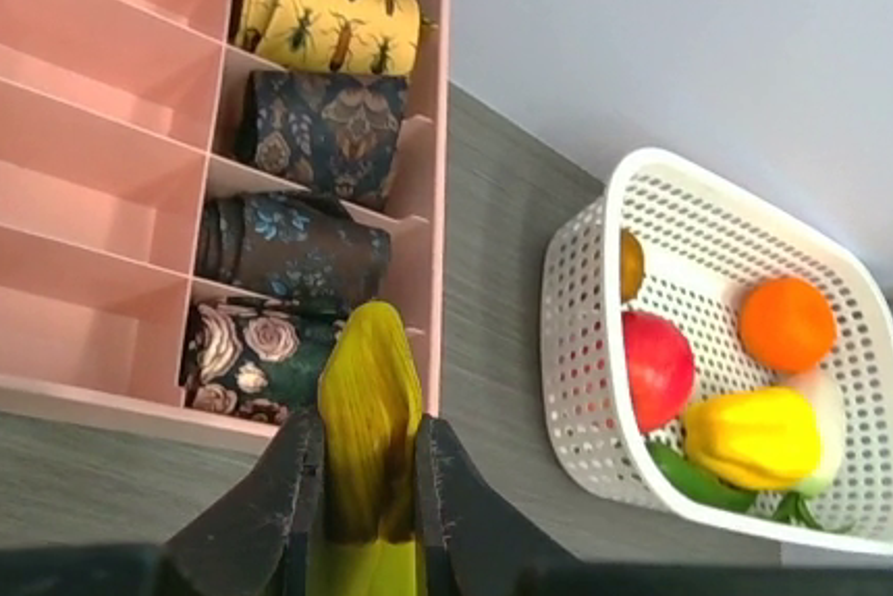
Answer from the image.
- the round orange fruit @ (788,320) width, estimated (centimetres): 7
- the yellow pepper @ (754,439) width, estimated (centimetres): 9
- farther item, the pink divided tray @ (63,109) vs the round orange fruit @ (788,320): round orange fruit
- lens-to-yellow pepper @ (754,439) distance (centimetres): 56
